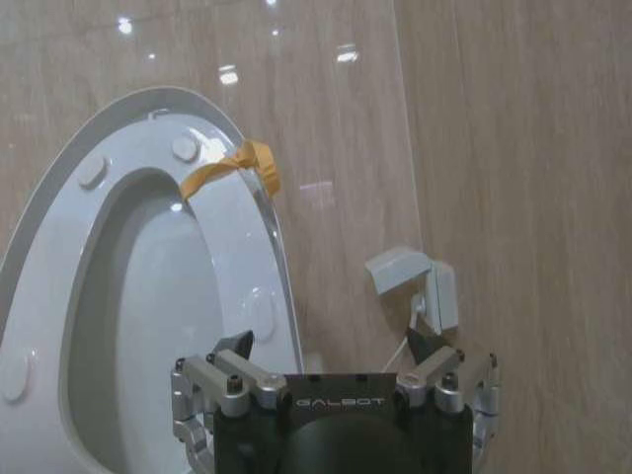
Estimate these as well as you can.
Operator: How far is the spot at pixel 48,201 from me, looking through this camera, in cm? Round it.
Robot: 44 cm.
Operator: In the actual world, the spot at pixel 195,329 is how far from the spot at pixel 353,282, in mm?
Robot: 365 mm.
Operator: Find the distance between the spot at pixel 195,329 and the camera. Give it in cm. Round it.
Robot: 45 cm.
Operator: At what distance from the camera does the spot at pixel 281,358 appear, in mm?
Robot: 366 mm.
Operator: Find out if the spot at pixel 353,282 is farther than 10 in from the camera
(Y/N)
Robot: Y.
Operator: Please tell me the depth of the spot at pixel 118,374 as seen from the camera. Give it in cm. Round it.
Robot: 45 cm.
